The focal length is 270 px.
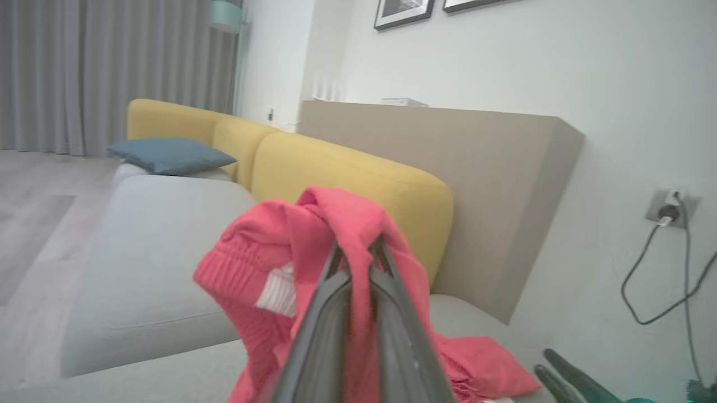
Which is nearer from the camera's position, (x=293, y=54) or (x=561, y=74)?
(x=561, y=74)

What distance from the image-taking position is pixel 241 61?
296.5 cm

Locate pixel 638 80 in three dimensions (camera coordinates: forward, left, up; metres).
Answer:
(0.721, -0.781, 0.375)

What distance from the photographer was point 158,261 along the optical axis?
0.622 metres

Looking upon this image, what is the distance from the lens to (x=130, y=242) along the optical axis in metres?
0.682

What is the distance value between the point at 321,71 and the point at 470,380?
1.873 meters

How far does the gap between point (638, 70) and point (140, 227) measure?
57.83 inches

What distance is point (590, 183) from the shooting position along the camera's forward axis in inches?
31.93

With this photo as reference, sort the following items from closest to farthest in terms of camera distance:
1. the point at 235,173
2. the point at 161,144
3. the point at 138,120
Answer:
the point at 161,144 < the point at 235,173 < the point at 138,120

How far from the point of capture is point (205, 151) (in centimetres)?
155.4

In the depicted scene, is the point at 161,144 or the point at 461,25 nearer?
the point at 461,25

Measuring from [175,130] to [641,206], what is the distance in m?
2.957

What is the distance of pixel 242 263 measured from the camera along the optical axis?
0.327 feet

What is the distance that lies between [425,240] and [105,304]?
0.731 meters

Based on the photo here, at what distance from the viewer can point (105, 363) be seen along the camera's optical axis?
444 millimetres

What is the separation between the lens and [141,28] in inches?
102.07

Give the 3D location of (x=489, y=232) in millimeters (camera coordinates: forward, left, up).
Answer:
(801, -383, -55)

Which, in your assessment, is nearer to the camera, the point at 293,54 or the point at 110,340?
the point at 110,340

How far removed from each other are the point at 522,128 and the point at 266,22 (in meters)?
2.493

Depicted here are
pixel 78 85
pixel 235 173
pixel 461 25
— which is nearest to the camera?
pixel 461 25

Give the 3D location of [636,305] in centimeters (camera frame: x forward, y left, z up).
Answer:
(71.9, -76.7, -25.3)

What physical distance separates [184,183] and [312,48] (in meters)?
1.147

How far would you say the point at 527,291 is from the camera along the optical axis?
949 mm
